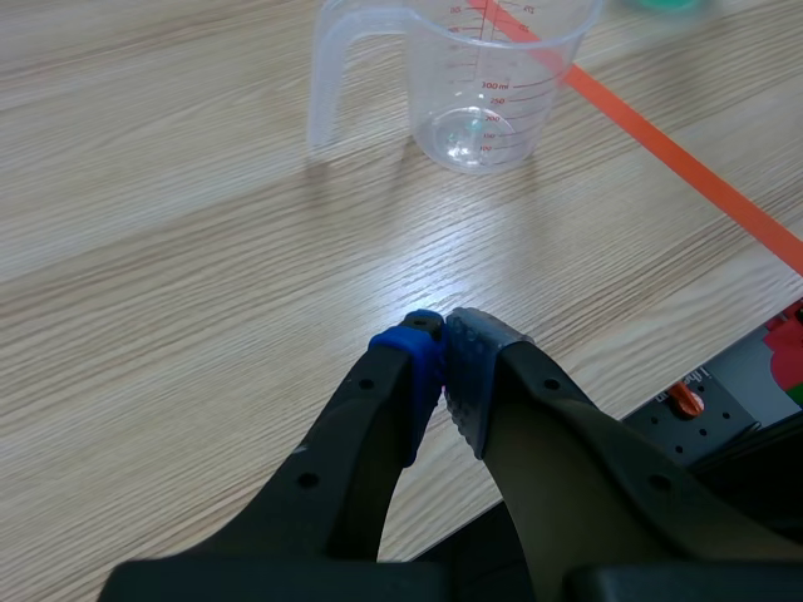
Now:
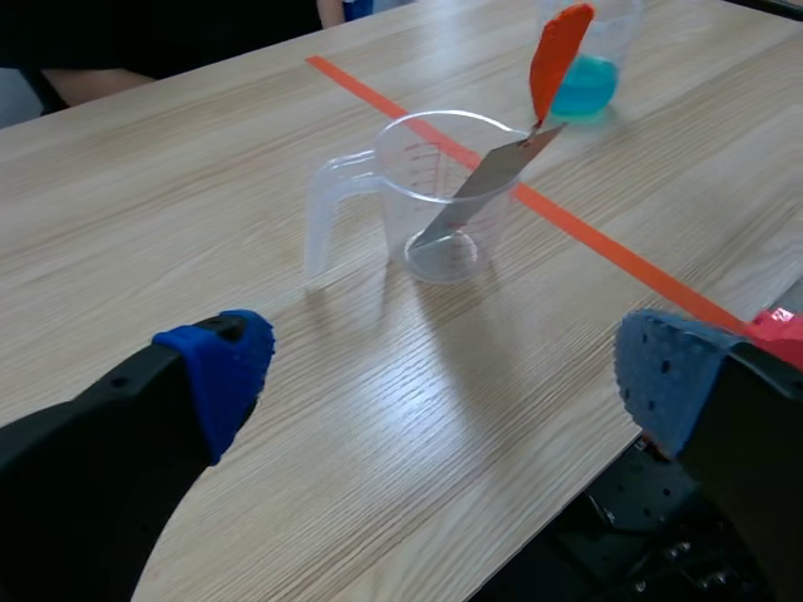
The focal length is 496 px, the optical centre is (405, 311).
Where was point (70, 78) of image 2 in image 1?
out of view
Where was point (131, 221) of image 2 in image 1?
[114, 61]
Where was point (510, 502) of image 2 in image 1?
hidden
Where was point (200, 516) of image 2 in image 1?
[145, 400]
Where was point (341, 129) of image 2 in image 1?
out of view
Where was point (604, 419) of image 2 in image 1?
[643, 354]
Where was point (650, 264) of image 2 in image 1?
[726, 183]
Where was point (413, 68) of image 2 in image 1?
out of view
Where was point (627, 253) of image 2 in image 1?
[700, 168]
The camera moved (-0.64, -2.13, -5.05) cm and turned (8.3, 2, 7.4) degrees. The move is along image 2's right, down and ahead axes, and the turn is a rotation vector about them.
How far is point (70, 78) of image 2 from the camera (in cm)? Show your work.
Same point in image 1: out of view, so can't triangulate
Depth ~ 60.8 cm
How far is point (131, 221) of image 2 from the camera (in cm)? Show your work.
Same point in image 1: (114, 61)
Lens distortion: small
Corrected for the turn = (114, 61) rotated by (-8.3, -2, -7.4) degrees = (82, 179)
Shift in x = 82 - 131 = -49 px
Pixels from centre = 82 - 405 = -323 px
Depth = (focal length * move right - pixels from centre * move ahead) / shift = (496 * (-0.64) - (-323) * (-5.05)) / (-49) = (-317.44 - 1631.15) / (-49) = -1948.59 / (-49) = 39.8 cm
